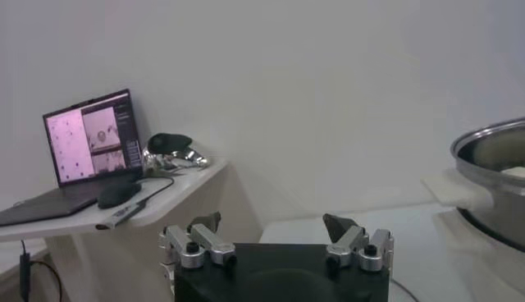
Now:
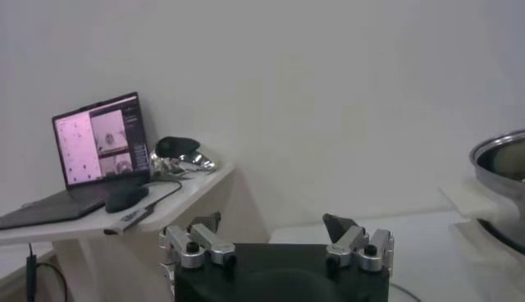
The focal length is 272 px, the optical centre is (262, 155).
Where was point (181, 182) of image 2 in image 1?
[174, 178]
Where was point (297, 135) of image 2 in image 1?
[288, 131]
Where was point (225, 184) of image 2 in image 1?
[218, 180]
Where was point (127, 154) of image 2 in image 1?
[120, 151]
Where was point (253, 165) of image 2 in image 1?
[245, 161]
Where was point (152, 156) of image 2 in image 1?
[145, 153]
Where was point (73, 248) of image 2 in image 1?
[66, 244]
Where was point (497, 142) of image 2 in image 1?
[477, 135]
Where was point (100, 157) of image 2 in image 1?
[92, 154]
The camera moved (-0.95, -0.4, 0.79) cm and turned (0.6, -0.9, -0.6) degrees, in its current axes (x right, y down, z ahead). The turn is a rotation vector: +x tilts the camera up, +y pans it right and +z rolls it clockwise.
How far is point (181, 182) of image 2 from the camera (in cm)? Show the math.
Match in image 1: (174, 178)
Lens distortion: small
With the camera's turn undone = (174, 178) rotated by (-0.6, 0.9, 0.6) degrees = (178, 180)
Shift in x = 178 - 181 = -3 px, too small to triangulate
Estimated depth: about 64.7 cm
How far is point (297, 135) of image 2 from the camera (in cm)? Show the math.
Match in image 1: (288, 131)
Lens distortion: small
With the camera's turn undone = (288, 131) rotated by (-0.6, 0.9, 0.6) degrees = (293, 134)
Shift in x = 293 - 297 = -4 px, too small to triangulate
Estimated depth: about 69.9 cm
